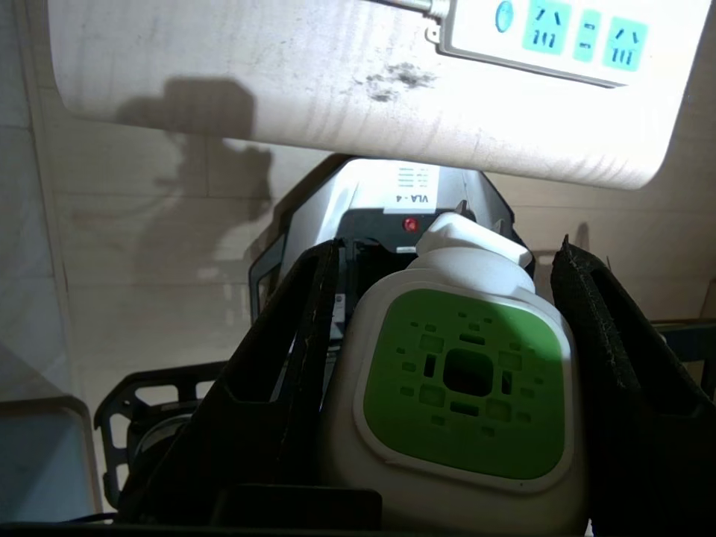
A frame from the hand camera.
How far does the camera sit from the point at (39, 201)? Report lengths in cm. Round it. 105
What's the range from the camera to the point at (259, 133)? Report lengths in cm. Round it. 37
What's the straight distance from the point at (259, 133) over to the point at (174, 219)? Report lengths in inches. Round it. 32
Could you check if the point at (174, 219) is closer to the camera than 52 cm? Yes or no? No
